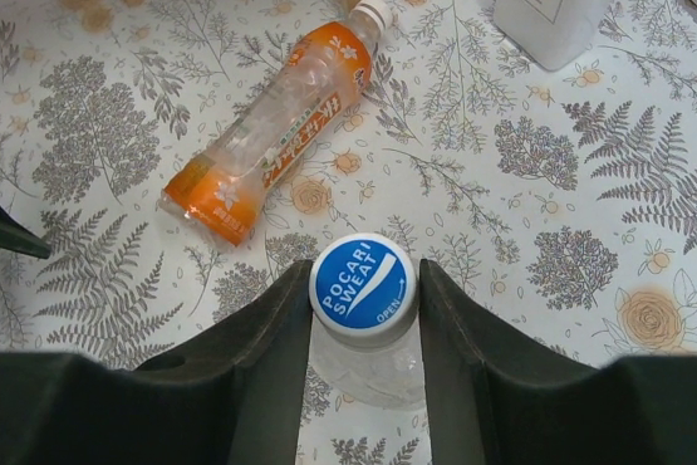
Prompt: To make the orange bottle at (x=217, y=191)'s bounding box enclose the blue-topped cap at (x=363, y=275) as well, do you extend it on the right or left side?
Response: right

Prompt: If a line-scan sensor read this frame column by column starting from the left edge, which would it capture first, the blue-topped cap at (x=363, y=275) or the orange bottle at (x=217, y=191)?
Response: the orange bottle

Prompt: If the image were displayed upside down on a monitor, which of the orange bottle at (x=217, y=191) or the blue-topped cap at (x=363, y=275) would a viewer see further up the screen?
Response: the blue-topped cap

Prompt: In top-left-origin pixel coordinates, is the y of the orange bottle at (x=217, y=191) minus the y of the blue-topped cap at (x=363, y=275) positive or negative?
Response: negative

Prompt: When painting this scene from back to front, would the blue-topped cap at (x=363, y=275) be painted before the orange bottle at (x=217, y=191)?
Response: no

